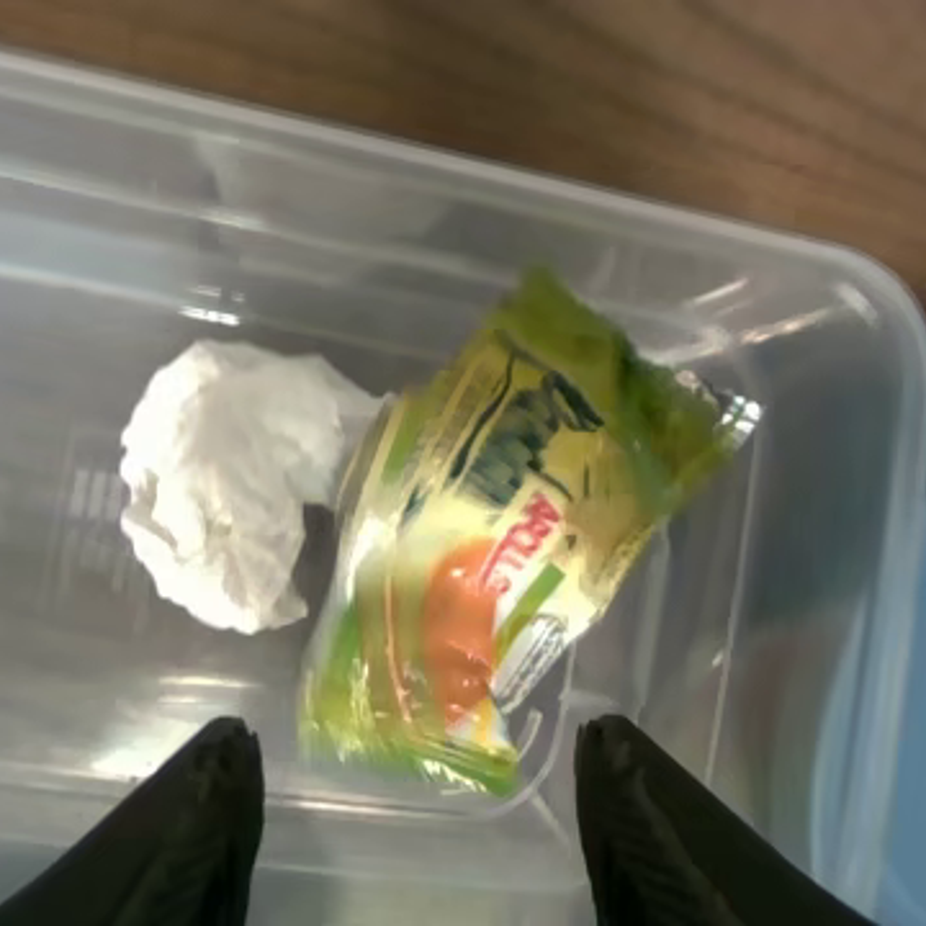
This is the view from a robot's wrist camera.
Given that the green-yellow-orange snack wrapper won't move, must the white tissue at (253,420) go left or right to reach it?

right

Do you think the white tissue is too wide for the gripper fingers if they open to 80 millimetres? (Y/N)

N

